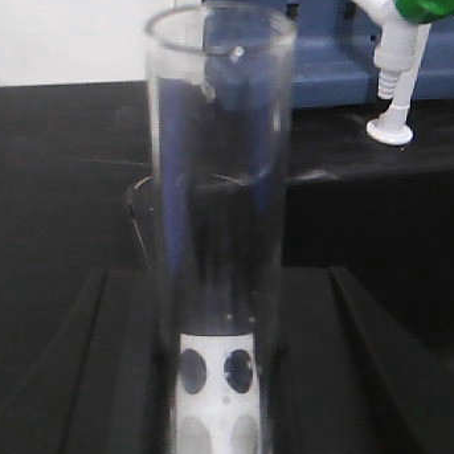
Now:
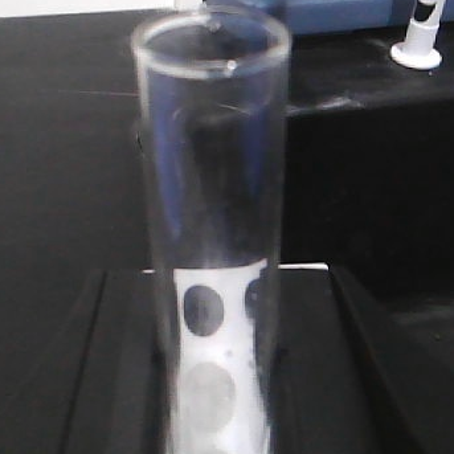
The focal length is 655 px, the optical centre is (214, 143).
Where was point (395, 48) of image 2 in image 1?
[370, 124]
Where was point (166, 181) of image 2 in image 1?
moved
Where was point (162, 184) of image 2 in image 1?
moved
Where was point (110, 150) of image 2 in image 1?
[106, 214]
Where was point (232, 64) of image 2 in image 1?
moved
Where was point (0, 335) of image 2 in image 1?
out of view
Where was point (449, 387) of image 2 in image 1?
on the gripper
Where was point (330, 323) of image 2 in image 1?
on the gripper
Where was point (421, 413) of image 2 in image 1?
on the gripper
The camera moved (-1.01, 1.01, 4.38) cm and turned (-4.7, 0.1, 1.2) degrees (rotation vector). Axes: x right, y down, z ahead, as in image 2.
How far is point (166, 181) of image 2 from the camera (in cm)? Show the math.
Match in image 1: it moved, so can't triangulate
Estimated depth ≈ 8.9 cm
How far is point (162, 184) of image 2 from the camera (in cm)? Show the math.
Match in image 1: it moved, so can't triangulate
Estimated depth ≈ 8.9 cm
